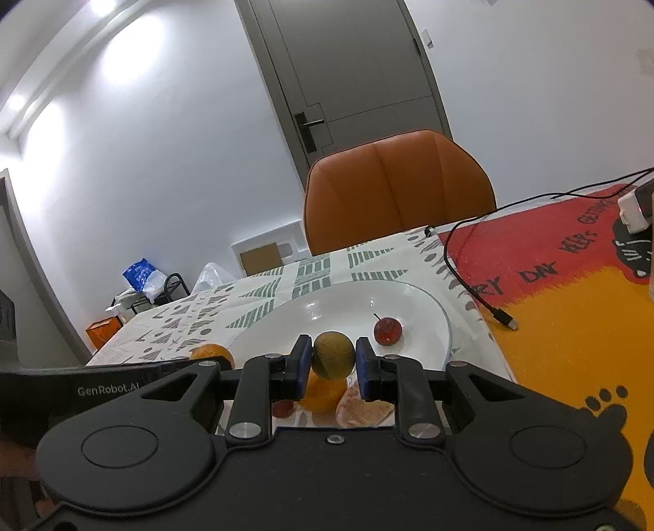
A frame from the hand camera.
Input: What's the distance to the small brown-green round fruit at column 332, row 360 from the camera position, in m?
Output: around 0.120 m
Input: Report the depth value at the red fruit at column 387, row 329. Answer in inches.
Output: around 10.2 in
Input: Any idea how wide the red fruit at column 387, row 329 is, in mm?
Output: around 25 mm
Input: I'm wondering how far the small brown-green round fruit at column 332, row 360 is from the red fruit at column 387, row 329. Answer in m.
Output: around 0.148 m
